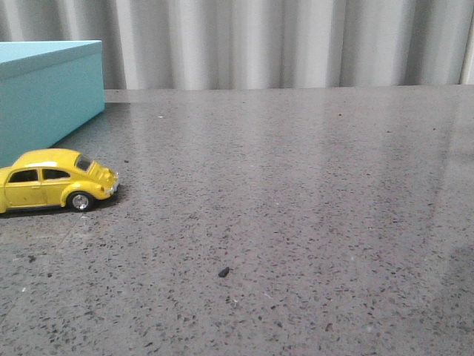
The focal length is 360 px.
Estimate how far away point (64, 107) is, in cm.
44.1
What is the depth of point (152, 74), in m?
0.74
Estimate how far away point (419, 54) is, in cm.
75.3
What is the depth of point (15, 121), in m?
0.34
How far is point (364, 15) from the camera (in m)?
0.72
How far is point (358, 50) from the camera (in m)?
0.75
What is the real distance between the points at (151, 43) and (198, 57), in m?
0.11
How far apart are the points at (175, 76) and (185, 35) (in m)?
0.12
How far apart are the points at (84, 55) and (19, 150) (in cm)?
19.1
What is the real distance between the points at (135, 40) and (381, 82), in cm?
48.3
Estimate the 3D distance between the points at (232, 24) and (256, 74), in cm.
13.5
